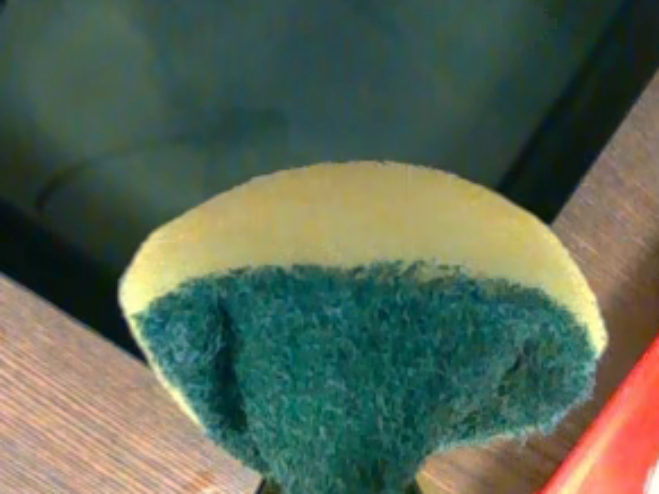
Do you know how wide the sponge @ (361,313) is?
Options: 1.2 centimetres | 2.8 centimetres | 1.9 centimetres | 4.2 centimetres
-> 4.2 centimetres
